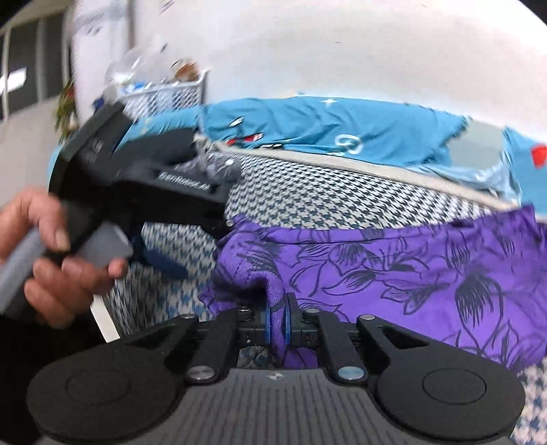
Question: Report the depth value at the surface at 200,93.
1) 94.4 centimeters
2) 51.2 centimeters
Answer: 1) 94.4 centimeters

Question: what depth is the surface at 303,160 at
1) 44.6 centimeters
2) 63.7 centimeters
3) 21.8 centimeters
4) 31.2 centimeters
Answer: 2) 63.7 centimeters

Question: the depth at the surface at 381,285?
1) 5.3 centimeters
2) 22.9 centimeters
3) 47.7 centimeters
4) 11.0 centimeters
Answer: 2) 22.9 centimeters

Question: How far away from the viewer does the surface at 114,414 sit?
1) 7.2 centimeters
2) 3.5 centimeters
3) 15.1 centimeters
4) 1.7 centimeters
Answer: 2) 3.5 centimeters

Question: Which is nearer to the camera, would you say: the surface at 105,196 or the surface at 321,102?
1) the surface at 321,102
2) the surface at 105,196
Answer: 2) the surface at 105,196

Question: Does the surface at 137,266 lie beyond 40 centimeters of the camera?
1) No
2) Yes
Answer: 1) No

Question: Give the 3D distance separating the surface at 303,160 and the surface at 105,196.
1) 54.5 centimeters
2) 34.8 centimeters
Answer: 1) 54.5 centimeters

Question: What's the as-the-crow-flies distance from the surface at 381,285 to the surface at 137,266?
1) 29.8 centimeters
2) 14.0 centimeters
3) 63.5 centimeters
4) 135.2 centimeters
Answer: 1) 29.8 centimeters

